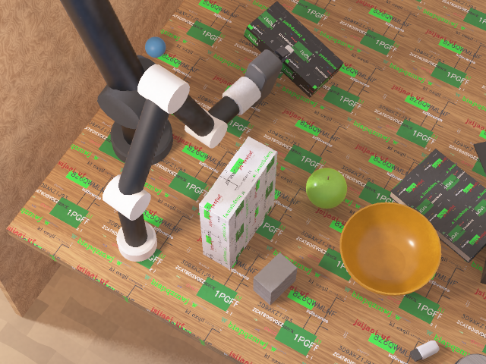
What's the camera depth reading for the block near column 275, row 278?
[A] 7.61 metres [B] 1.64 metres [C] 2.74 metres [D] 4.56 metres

[B] 1.64 metres

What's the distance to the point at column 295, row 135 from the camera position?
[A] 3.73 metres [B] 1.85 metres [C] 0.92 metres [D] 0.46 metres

[B] 1.85 metres

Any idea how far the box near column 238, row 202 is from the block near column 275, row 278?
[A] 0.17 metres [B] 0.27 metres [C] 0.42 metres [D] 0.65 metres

[A] 0.17 metres

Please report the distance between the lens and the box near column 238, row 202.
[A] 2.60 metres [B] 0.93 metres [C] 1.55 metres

[C] 1.55 metres

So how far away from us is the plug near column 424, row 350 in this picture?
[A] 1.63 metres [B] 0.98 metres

[A] 1.63 metres

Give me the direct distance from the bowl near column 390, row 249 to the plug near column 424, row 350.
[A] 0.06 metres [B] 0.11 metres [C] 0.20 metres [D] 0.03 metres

[C] 0.20 metres

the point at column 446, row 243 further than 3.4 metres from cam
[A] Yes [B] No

[B] No

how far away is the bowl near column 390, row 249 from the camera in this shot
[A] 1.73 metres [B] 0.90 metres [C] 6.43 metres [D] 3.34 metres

[A] 1.73 metres

